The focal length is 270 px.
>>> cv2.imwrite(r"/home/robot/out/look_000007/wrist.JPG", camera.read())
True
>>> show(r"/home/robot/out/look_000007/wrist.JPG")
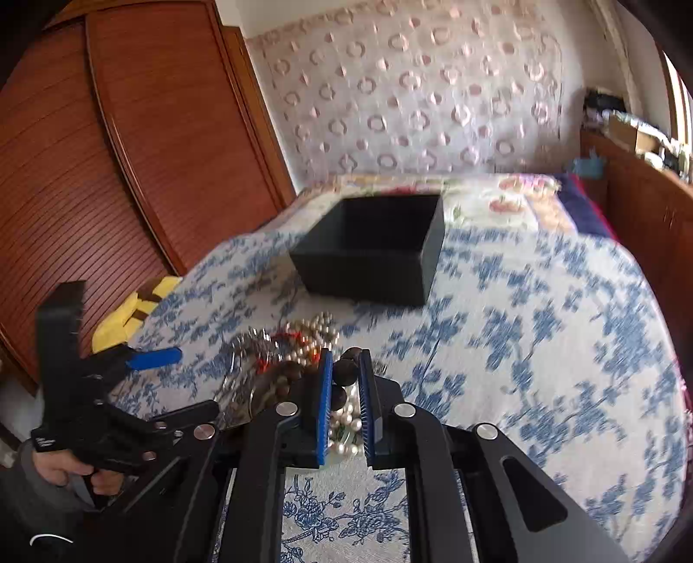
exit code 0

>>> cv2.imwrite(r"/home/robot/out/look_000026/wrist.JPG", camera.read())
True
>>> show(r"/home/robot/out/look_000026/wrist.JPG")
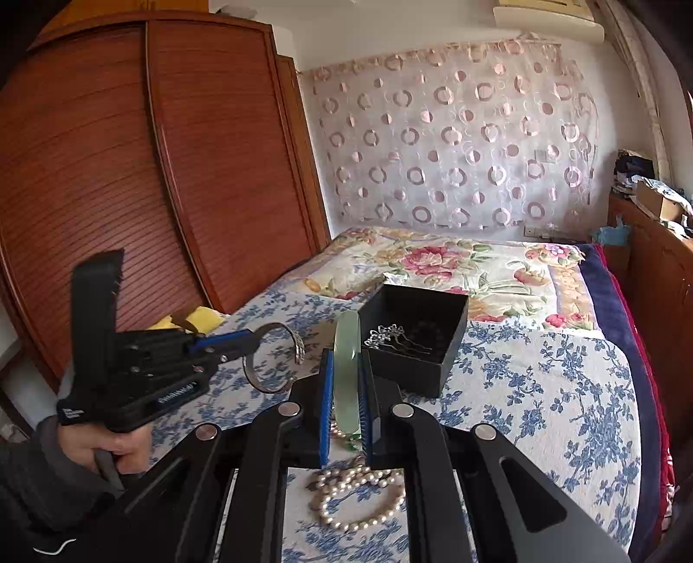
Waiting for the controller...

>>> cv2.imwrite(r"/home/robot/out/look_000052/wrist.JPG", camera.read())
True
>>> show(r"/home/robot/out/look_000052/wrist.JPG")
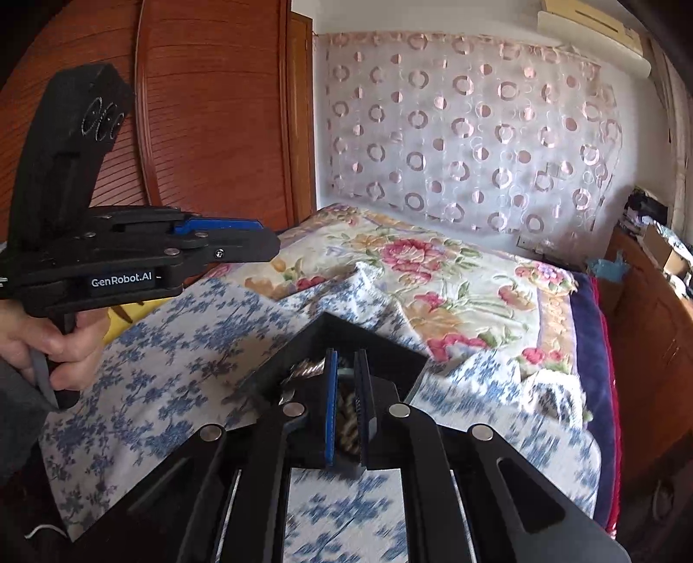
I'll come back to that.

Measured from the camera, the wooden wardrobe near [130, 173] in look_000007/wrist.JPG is 61.5 centimetres away.
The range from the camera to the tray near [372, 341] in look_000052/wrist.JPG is 26.9 centimetres.
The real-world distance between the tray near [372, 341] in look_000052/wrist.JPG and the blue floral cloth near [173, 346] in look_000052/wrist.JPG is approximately 28.3 centimetres.
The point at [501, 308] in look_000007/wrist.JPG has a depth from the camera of 20.1 centimetres.
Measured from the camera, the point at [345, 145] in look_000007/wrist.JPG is 193.2 centimetres away.
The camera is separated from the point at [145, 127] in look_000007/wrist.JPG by 61.8 centimetres.
